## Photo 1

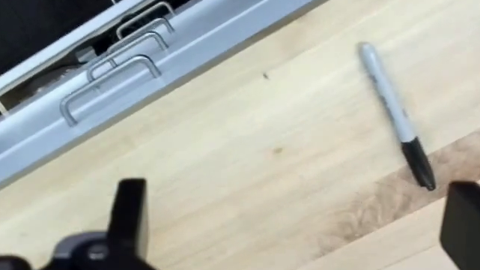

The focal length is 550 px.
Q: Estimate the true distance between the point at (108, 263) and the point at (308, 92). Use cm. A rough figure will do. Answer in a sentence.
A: From the point at (108, 263) to the point at (308, 92) it is 34cm.
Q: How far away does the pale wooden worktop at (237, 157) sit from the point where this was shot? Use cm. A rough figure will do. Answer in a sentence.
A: Seen from the camera, the pale wooden worktop at (237, 157) lies at a depth of 45cm.
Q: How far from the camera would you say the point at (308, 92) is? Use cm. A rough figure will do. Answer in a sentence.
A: The depth of the point at (308, 92) is 44cm.
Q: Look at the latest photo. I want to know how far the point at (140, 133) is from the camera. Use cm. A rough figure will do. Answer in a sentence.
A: From where the picture was taken, the point at (140, 133) is about 44cm away.
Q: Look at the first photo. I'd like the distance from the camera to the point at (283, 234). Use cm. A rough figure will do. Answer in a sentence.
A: The distance from the camera to the point at (283, 234) is 48cm.
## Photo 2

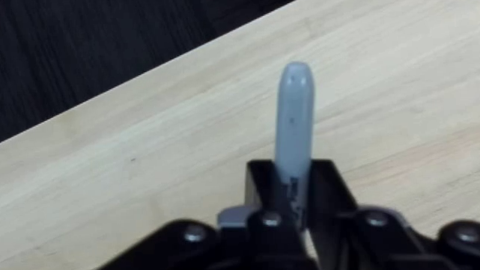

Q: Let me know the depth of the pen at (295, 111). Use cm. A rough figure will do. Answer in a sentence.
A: The z-distance from the camera to the pen at (295, 111) is 16cm.
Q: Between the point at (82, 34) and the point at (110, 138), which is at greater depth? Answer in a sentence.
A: Between the point at (82, 34) and the point at (110, 138), the greater distance from the camera belongs to the point at (82, 34).
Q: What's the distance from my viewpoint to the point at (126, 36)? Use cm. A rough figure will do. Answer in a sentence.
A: The depth of the point at (126, 36) is 123cm.
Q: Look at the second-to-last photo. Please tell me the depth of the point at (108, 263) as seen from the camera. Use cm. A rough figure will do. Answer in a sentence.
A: The point at (108, 263) is at a depth of 11cm.
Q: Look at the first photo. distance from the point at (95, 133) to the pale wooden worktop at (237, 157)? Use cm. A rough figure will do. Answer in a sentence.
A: The Euclidean distance from the point at (95, 133) to the pale wooden worktop at (237, 157) measures 12cm.
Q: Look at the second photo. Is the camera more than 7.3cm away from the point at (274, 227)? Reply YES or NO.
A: YES
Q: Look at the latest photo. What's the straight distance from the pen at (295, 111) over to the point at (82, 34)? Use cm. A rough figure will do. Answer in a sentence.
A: A straight line from the pen at (295, 111) to the point at (82, 34) would be 116cm long.
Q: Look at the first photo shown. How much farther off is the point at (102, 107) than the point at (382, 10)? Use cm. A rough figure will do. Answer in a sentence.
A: How much farther the point at (102, 107) is than the point at (382, 10) from the camera: 8cm.
